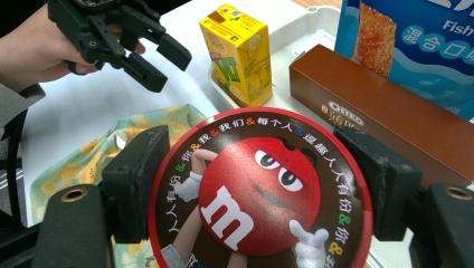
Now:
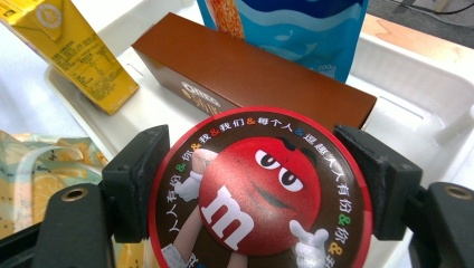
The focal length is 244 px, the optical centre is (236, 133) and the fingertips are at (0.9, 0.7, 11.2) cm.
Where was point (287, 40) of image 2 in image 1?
[430, 85]
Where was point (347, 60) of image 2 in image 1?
[472, 106]
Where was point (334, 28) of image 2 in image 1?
out of view
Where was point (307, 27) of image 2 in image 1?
[454, 79]
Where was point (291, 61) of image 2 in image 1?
[425, 99]
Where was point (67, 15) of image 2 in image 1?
[262, 41]
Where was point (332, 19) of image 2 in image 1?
out of view
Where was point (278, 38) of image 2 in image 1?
[422, 82]
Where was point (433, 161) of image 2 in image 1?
out of view
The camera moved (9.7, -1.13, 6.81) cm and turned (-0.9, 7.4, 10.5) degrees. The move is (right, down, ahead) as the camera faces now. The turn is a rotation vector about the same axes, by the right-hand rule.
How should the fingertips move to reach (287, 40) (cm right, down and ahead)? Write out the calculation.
In image 1: (430, 85)
Lens distortion: small
Without the rotation = (430, 85) rotated by (0.9, -7.4, -10.5) degrees = (373, 56)
Parallax in x = 373 - 287 = 86 px
Pixels from centre = 373 - 236 = 137 px
Depth = (focal length * move right - pixels from centre * move ahead) / parallax = (244 * 9.7 - 137 * 6.81) / 86 = (2366.8 - 932.97) / 86 = 1433.83 / 86 = 16.7 cm
Right of the camera = (x - centre x) * depth / focal length = (287 - 236) * 16.7 / 244 = 3.5 cm
Down from the camera = (y - centre y) * depth / focal length = (40 - 133) * 16.7 / 244 = -6.4 cm
Offset = (right, down, depth) - fingertips = (3.5, -6.4, 16.7) - (0.9, 0.7, 11.2) = (2.6, -7.1, 5.5) cm
Between the fingers? no
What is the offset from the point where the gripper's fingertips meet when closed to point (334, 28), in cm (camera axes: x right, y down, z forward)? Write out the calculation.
In image 1: out of view, so can't triangulate
Estimated depth ~ 14.9 cm
Right of the camera = (x - centre x) * depth / focal length = (334 - 236) * 14.9 / 244 = 6.0 cm
Down from the camera = (y - centre y) * depth / focal length = (28 - 133) * 14.9 / 244 = -6.4 cm
Offset = (right, down, depth) - fingertips = (6.0, -6.4, 14.9) - (0.9, 0.7, 11.2) = (5.1, -7.1, 3.7) cm
Between the fingers? no
